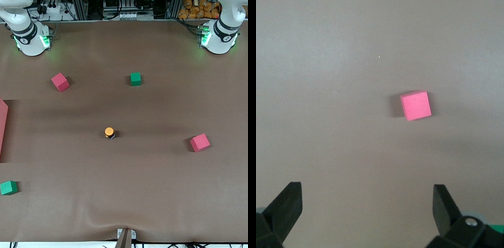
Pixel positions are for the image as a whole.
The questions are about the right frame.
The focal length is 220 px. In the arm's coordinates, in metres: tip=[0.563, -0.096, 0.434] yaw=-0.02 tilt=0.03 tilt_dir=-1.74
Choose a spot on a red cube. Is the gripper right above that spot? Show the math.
Red cube: at (416, 105)
Going straight down, the gripper lands at: (378, 116)
Offset right in the image ≈ 0.091 m
Offset up in the image ≈ 0.033 m
Image right, in the arm's axes = (cos(yaw), sin(yaw)) = (cos(-0.02), sin(-0.02)) = (1.000, -0.020)
Image up, in the arm's axes = (-sin(yaw), cos(yaw)) = (0.020, 1.000)
Move = offset right * image right + offset up * image up = 0.091 * (1.000, -0.020) + 0.033 * (0.020, 1.000) = (0.092, 0.031) m
Goal = tip + move = (0.563, -0.096) + (0.092, 0.031) = (0.655, -0.065) m
Length of the move = sqrt(0.092^2 + 0.031^2) = 0.097 m
Lined up (within 0.02 m)? 0.097 >= 0.02, so no
